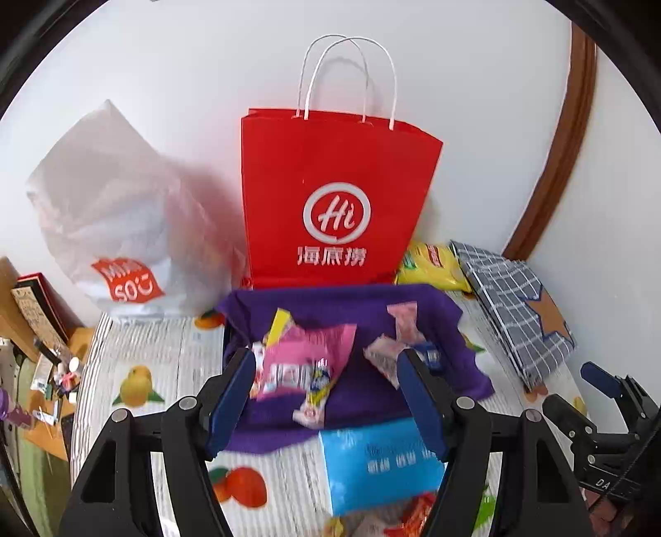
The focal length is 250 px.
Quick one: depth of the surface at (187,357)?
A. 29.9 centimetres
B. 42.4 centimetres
A. 29.9 centimetres
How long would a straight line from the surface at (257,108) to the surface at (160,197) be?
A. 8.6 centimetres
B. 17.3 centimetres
B. 17.3 centimetres
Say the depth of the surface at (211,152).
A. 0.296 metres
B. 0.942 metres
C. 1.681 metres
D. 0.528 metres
A. 0.296 metres
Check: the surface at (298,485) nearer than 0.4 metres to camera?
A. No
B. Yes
B. Yes
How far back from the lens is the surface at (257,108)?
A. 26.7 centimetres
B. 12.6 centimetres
A. 26.7 centimetres
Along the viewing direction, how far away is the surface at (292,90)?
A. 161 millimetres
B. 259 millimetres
B. 259 millimetres
